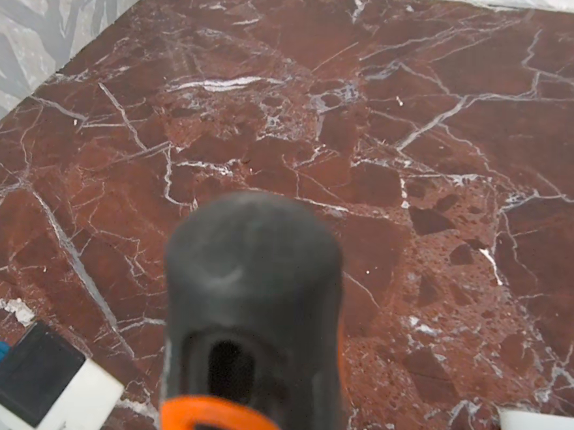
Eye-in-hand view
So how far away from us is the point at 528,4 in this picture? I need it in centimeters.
50.7 cm
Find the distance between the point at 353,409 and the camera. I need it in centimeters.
24.8 cm
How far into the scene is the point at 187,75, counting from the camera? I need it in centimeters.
48.0 cm
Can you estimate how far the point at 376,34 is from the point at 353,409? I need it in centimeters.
35.9 cm
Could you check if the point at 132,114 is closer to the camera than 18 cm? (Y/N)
N
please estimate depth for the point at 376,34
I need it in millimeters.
477 mm
